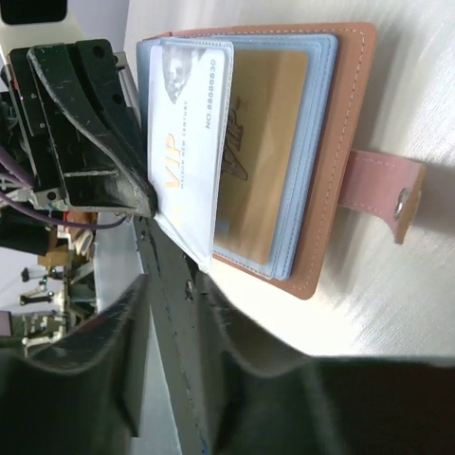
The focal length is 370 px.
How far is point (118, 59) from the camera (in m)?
0.25
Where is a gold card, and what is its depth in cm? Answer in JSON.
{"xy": [259, 161], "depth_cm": 15.4}
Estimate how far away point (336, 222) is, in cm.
15.3
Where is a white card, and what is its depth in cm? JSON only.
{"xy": [188, 142], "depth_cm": 15.8}
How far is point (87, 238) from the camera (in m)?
1.01
